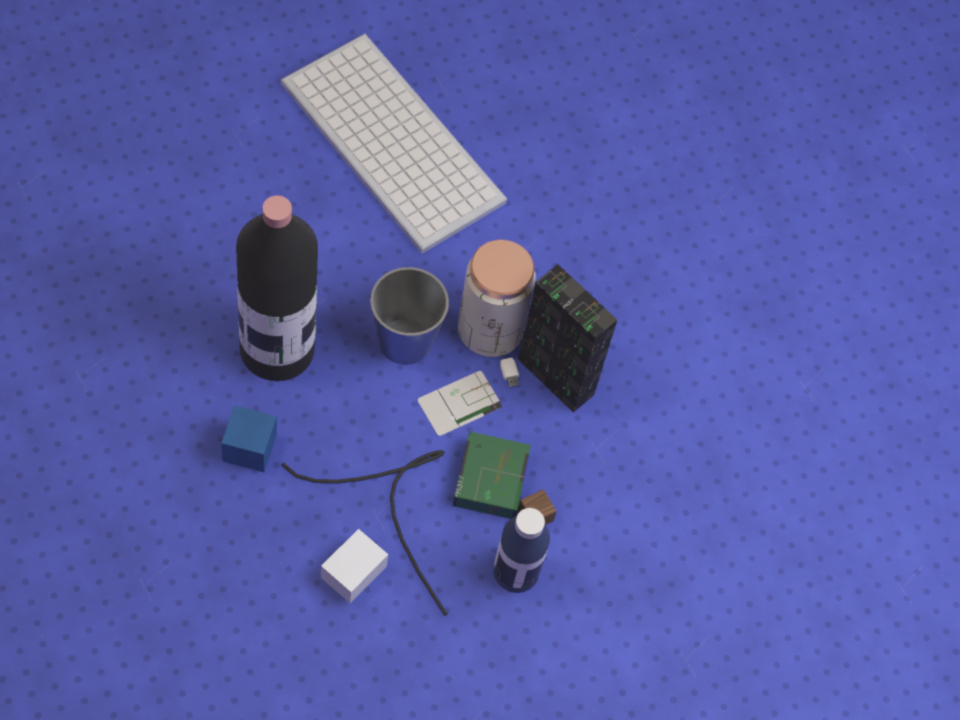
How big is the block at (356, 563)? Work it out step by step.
True size ≈ 6.7 cm
Opposite edges: (332, 587), (376, 544)
Size in the image = √((376 - 332)² + (587 - 544)²) = 62 px
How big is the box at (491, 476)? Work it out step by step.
True size ≈ 8.9 cm
Opposite edges: (483, 512), (500, 438)
Size in the image = √((500 - 483)² + (512 - 438)²) = 76 px
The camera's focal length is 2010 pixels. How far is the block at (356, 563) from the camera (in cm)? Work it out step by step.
Distance = focal length · true size / size in the image = 2010 · 6.7 / 62 = 217.2 cm
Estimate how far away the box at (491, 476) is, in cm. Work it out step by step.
Distance = focal length · true size / size in the image = 2010 · 8.9 / 76 = 235.4 cm
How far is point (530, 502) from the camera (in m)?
2.268
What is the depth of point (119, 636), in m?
2.184
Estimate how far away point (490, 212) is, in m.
2.476
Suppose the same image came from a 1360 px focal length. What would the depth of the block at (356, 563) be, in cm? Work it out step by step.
Distance = focal length · true size / size in the image = 1360 · 6.7 / 62 = 147.0 cm
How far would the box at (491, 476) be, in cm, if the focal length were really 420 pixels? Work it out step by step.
Distance = focal length · true size / size in the image = 420 · 8.9 / 76 = 49.2 cm
